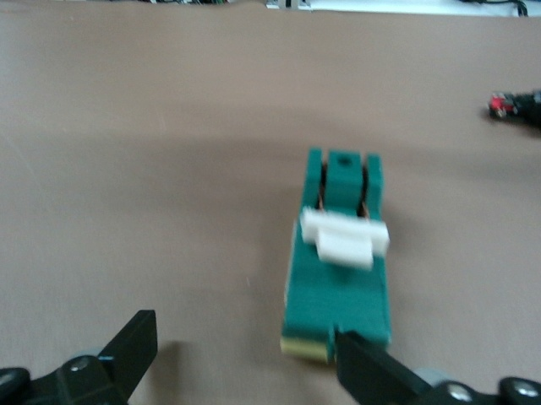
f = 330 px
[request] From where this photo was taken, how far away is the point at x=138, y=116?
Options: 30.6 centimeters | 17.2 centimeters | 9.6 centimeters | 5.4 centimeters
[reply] 30.6 centimeters
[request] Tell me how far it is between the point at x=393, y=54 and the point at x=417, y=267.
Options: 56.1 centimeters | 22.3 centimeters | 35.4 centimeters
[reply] 35.4 centimeters
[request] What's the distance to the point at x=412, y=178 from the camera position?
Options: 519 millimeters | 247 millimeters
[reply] 247 millimeters
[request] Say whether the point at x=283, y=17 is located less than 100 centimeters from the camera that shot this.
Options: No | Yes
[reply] Yes
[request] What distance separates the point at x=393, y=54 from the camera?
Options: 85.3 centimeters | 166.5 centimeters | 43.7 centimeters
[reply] 43.7 centimeters
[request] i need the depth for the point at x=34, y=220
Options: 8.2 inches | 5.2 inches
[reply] 8.2 inches
